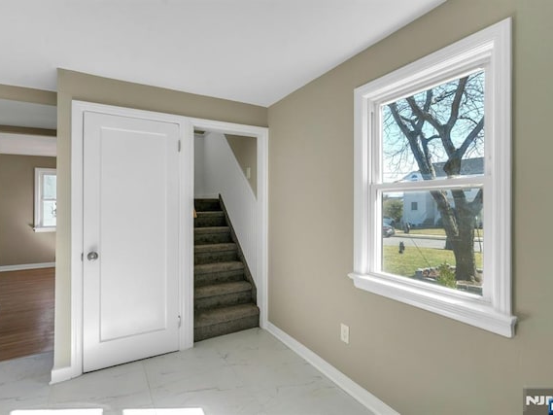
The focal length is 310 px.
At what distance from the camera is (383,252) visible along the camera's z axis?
208 cm

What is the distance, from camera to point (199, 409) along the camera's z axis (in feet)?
6.53

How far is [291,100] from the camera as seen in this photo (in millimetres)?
2894

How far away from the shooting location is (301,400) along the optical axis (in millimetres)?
2080

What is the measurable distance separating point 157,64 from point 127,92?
497mm

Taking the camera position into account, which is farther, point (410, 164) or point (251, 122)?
point (251, 122)

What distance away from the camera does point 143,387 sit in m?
2.24

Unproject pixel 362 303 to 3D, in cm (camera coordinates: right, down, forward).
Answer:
(59, 66, 212)

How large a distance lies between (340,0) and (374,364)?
2.16 meters

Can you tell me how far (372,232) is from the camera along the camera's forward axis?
209 cm

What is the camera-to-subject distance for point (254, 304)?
347 centimetres

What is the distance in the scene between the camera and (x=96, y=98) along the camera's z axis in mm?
2476

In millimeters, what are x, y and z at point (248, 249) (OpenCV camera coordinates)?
(-338, 499, 3697)

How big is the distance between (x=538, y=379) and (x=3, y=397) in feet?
10.2

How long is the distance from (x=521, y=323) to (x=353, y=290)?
1011 mm

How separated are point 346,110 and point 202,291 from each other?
7.68ft

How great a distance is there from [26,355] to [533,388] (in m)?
3.66

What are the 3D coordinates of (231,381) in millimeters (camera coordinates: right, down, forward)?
(-336, 1305, 2320)

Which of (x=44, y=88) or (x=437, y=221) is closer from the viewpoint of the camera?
(x=437, y=221)

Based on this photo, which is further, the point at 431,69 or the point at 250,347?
the point at 250,347

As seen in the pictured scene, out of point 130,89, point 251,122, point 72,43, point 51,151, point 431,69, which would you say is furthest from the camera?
point 51,151

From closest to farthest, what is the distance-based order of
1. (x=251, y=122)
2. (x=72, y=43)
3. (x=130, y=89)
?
(x=72, y=43) → (x=130, y=89) → (x=251, y=122)

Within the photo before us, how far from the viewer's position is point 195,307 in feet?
10.9
